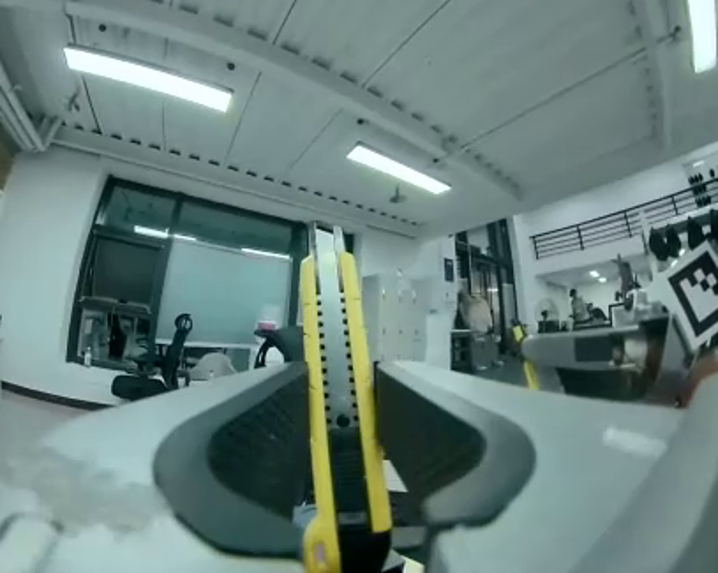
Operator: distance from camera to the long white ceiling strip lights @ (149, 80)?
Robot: 1.00 metres
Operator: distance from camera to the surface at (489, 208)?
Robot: 3.49 metres
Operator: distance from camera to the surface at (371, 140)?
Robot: 2.26 metres
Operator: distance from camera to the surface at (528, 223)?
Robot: 6.56 metres
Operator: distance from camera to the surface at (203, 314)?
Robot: 2.88 metres
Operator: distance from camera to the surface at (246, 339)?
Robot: 3.16 metres
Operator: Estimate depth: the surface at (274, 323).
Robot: 2.78 metres
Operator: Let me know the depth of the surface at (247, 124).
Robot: 1.97 metres
